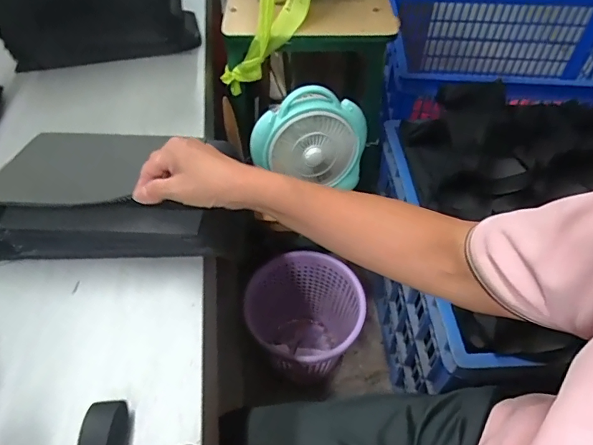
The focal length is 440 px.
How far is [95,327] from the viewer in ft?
1.541

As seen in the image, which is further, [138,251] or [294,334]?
[294,334]

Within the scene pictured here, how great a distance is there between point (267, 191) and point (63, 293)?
0.886 ft

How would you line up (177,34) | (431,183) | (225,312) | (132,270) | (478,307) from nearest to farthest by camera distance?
(478,307)
(132,270)
(177,34)
(431,183)
(225,312)

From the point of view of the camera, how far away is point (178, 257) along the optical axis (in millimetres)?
515

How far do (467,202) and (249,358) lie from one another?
2.138 ft

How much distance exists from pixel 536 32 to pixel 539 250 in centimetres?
167.6

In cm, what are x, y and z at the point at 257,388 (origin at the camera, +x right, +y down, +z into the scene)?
(-10.0, 42.8, 113.1)

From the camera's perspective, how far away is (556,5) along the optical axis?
1.473 meters

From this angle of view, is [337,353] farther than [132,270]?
Yes

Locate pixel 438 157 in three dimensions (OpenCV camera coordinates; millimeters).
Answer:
(283, -130, 876)

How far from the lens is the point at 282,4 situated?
0.886 metres

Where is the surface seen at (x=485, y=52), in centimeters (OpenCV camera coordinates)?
(73.6, -66.3, 170.8)

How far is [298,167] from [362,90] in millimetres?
552

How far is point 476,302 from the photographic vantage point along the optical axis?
393 mm

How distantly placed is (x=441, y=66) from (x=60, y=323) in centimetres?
177.1

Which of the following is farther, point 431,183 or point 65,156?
point 431,183

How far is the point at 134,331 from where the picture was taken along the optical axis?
18.39 inches

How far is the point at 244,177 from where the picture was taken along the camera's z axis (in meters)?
0.407

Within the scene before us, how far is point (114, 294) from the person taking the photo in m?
0.492

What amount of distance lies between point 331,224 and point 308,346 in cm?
84.5

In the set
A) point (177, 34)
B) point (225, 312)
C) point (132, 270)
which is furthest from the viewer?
point (225, 312)

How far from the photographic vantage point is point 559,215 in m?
0.290
